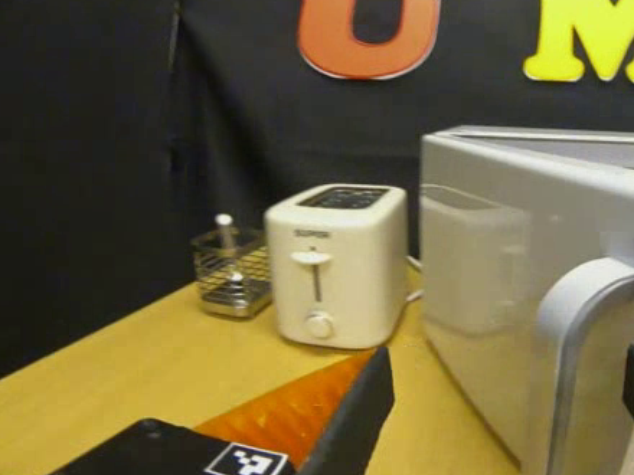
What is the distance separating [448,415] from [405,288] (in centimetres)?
24.5

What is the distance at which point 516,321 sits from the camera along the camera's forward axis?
0.237 m

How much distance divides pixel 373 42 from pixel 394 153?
240 mm

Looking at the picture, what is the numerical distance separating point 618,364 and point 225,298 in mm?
465

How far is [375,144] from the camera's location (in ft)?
2.700

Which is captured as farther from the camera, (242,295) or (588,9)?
(588,9)

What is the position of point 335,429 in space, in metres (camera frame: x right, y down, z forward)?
(-0.001, 0.054, 0.109)

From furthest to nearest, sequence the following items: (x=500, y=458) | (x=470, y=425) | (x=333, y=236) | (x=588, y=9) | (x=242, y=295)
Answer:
(x=588, y=9)
(x=242, y=295)
(x=333, y=236)
(x=470, y=425)
(x=500, y=458)

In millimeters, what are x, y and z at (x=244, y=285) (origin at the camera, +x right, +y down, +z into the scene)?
(-90, 65, 550)

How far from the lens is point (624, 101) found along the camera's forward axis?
65.6cm

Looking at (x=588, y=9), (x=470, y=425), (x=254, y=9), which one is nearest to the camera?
(x=470, y=425)

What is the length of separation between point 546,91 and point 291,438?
2.667 feet

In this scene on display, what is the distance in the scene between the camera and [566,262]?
179mm

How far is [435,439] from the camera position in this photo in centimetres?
31.7

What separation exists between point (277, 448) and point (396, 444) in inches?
10.04

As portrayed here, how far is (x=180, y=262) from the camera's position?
0.950 metres

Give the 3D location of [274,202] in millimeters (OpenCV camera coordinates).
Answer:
(-85, -74, 912)

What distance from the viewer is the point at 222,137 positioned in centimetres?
89.7

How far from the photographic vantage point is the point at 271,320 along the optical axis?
551 millimetres

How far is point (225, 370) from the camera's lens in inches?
17.41

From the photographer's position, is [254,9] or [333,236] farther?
[254,9]

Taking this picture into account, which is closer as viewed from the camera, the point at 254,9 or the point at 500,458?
the point at 500,458

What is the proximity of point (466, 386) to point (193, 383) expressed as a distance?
0.250 m
